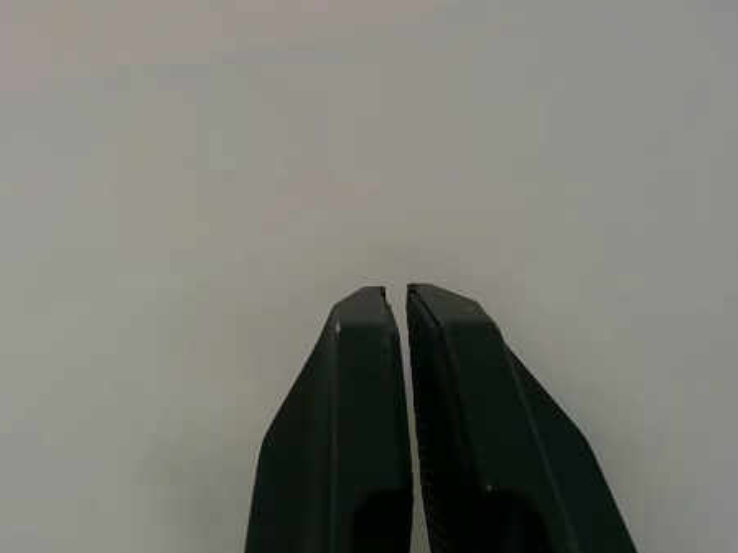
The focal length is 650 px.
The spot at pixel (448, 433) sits 6.8 cm from the camera.
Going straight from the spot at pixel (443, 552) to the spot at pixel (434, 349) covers 2.2 cm.
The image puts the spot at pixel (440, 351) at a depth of 7.4 cm.
